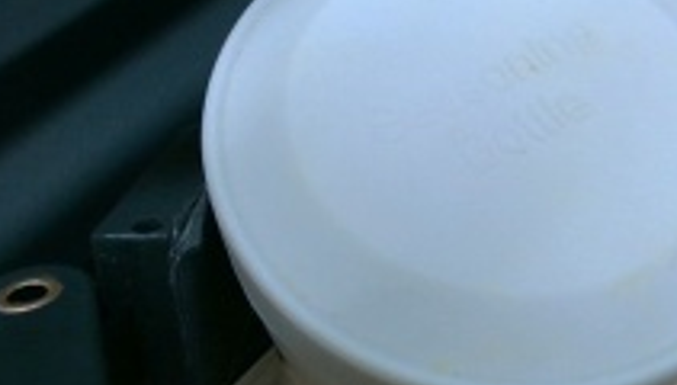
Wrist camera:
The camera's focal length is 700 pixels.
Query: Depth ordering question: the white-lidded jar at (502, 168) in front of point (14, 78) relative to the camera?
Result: yes
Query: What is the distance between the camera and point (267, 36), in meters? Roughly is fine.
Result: 0.08 m
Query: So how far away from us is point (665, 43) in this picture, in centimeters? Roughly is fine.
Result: 8 cm
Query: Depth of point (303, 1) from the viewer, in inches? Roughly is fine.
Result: 3 in
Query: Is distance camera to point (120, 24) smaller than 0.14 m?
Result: no
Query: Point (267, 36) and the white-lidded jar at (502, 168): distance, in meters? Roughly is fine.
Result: 0.03 m
